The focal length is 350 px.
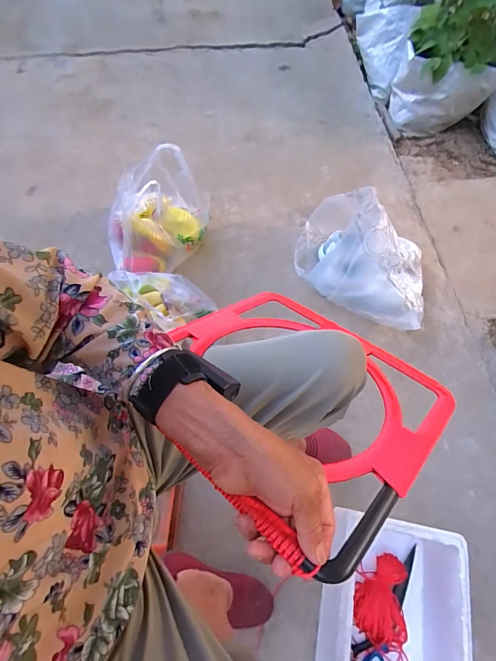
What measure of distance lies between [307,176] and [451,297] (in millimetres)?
647

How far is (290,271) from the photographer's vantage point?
1017 mm

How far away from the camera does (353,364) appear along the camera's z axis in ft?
1.428

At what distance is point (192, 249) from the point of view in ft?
3.374

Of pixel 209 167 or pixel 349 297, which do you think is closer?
pixel 349 297

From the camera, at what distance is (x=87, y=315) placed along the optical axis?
29.7 cm

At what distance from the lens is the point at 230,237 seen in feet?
3.549

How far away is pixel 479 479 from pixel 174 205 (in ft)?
3.492

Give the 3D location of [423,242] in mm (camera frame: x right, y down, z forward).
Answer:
(568, -284, 1135)

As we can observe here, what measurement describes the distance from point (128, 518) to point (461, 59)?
62.58 inches

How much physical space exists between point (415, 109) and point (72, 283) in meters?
1.498

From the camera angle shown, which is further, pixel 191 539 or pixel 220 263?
pixel 220 263

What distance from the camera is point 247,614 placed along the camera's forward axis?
68.8 centimetres

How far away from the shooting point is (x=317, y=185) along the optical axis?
1.279 meters

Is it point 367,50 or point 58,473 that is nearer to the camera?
point 58,473

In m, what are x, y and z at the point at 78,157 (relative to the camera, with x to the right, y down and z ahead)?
(-0.634, -0.648, 1.314)

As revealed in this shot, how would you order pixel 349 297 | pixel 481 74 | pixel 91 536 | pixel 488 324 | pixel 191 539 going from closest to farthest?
pixel 91 536 → pixel 191 539 → pixel 349 297 → pixel 488 324 → pixel 481 74

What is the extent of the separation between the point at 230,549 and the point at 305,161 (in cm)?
122.8

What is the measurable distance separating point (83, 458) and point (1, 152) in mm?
1459

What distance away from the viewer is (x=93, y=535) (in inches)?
12.21

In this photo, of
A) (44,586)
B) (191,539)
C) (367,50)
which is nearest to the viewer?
(44,586)

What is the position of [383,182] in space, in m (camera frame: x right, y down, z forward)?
(0.470, -0.513, 1.218)

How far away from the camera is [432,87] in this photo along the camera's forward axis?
1.241 m
